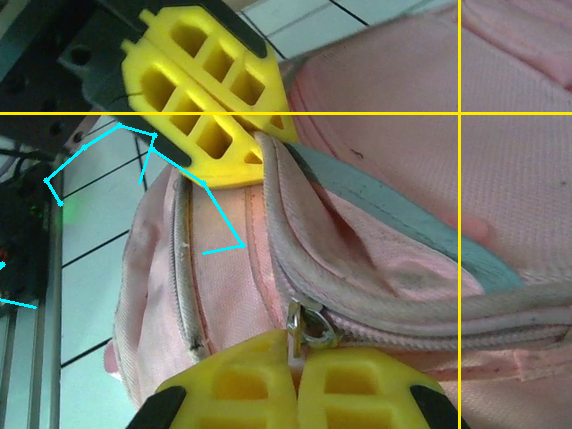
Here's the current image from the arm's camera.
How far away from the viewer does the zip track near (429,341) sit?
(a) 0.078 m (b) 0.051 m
a
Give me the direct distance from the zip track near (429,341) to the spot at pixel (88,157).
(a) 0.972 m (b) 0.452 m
b
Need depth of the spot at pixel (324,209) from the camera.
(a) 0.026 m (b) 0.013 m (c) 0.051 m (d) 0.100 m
d
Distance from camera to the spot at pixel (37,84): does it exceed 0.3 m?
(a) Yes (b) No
b
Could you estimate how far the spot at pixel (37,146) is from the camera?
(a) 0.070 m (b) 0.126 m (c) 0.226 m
b
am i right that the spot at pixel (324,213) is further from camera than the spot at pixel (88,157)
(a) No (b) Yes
a
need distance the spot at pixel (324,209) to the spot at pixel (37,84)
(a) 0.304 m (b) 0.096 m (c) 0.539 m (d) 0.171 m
b
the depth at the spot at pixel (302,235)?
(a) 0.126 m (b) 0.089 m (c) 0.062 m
b
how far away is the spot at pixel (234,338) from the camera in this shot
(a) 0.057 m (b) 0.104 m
b
